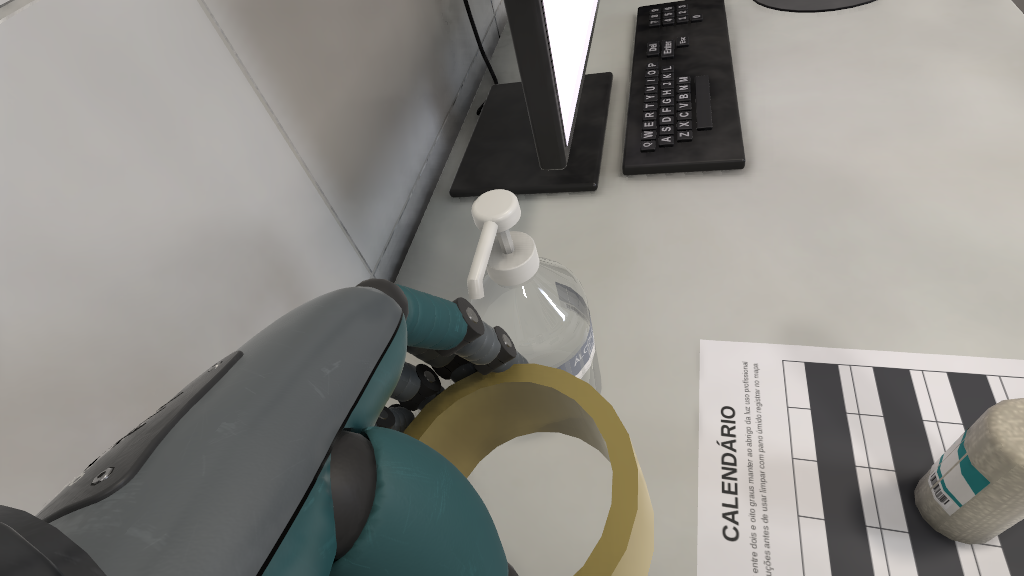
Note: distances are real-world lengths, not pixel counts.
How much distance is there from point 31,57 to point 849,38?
0.796m

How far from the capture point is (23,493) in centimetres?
24.7

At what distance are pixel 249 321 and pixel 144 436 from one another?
0.324 meters

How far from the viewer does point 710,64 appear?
0.664 m

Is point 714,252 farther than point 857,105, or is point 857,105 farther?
point 857,105

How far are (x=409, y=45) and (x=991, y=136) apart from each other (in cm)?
60.2

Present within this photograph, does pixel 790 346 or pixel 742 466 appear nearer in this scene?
pixel 742 466

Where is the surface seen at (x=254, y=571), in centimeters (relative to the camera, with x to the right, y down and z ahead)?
(-3.4, 3.7, 6.9)

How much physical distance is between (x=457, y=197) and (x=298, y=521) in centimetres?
56.2

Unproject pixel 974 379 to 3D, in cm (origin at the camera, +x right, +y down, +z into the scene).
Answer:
(31.8, 6.3, 36.1)

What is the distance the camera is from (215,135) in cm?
35.0

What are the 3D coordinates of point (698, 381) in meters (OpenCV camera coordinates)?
(0.144, 0.072, 0.405)

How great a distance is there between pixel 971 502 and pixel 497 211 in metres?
0.291

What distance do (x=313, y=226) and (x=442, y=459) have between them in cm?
38.5

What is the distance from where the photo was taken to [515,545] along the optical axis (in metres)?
0.357

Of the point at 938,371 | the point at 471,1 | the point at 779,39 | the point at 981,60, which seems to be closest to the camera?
the point at 938,371

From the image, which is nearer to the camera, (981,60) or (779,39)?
(981,60)

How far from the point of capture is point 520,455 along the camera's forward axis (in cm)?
39.7

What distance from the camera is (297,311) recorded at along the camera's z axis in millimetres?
122

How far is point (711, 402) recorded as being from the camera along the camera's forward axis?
39.1 centimetres

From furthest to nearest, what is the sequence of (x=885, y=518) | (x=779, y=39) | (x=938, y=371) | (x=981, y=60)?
(x=779, y=39) → (x=981, y=60) → (x=938, y=371) → (x=885, y=518)

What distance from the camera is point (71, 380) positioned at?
10.50 inches

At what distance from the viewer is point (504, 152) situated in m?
0.641
